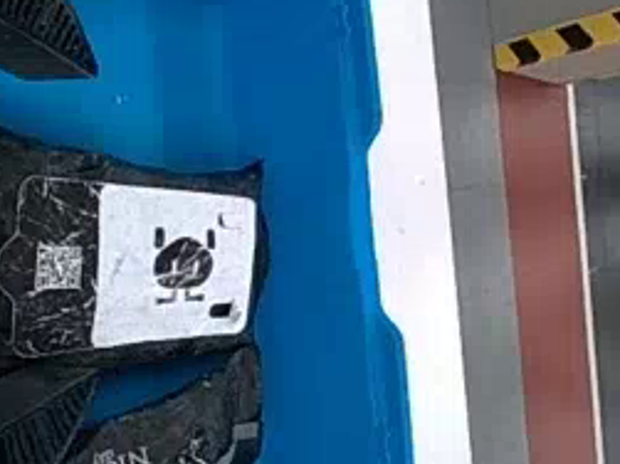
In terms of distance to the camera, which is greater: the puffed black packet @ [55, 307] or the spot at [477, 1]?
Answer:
The spot at [477, 1]
